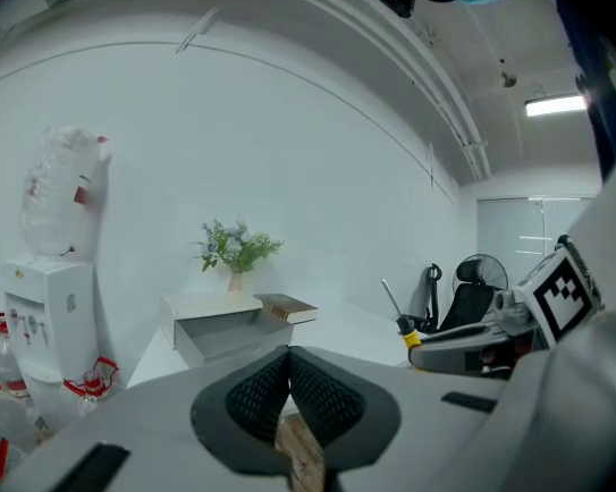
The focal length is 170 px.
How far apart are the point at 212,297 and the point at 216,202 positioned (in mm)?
469

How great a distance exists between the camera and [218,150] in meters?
0.703

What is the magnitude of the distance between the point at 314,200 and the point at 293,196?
0.136 m

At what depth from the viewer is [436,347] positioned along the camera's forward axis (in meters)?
0.135

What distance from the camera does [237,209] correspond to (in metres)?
0.753

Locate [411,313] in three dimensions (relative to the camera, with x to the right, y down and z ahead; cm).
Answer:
(108.2, 67.6, 158.0)

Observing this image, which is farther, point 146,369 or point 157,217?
point 157,217

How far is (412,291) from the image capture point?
1.570 metres

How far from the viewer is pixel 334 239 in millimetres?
1040

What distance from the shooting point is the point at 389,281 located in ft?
4.411

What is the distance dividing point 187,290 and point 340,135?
4.342ft

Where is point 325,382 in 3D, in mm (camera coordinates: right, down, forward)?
(9, 63, 66)

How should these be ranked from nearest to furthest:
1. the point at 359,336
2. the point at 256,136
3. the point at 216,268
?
the point at 359,336, the point at 216,268, the point at 256,136

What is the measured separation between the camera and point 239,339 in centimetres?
36.2

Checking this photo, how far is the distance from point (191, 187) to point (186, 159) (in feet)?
0.472

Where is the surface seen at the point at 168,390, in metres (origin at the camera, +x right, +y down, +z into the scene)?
(-0.054, 0.057, 0.040)

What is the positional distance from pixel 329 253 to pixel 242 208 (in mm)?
554

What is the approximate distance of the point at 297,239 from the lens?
2.997 ft

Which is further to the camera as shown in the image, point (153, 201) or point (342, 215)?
point (342, 215)

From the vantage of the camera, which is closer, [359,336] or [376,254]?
[359,336]

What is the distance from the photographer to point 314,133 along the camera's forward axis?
0.990m

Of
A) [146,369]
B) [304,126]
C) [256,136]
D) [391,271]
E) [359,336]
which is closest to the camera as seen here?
[146,369]

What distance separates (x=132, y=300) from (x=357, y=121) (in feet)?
5.992
